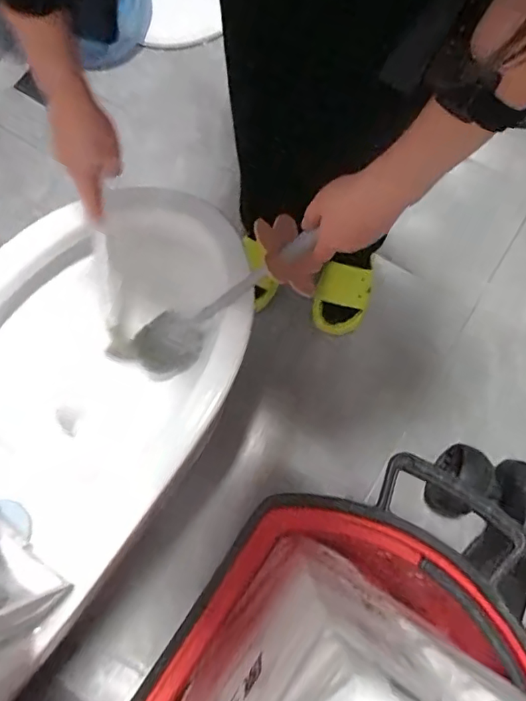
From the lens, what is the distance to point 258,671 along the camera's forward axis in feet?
1.584

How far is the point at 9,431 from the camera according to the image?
2.520 feet

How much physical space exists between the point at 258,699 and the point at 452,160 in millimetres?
465

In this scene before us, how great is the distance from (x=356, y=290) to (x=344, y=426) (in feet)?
0.907

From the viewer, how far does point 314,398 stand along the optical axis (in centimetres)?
109.7

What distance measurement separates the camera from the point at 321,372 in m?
1.107

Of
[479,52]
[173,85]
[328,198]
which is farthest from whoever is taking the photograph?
[173,85]

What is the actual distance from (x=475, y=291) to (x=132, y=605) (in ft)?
3.005

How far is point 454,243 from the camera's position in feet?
3.672

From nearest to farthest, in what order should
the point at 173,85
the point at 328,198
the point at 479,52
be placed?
1. the point at 479,52
2. the point at 328,198
3. the point at 173,85

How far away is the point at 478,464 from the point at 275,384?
0.418m

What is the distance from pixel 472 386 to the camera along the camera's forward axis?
103.7cm

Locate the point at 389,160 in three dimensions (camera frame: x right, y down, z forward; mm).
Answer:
(106, -159, 440)

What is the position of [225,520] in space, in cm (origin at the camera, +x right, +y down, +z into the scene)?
(-7.4, 33.2, 102.7)

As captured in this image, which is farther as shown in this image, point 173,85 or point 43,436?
point 173,85

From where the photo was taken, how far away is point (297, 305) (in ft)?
3.703

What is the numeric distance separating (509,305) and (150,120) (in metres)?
0.884

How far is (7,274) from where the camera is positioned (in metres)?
0.697

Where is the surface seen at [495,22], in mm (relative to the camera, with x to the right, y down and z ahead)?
(151, -214, 342)

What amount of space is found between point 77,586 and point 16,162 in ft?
3.204

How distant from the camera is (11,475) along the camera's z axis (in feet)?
2.493

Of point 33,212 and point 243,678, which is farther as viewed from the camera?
point 33,212

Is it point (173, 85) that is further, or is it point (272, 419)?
point (173, 85)
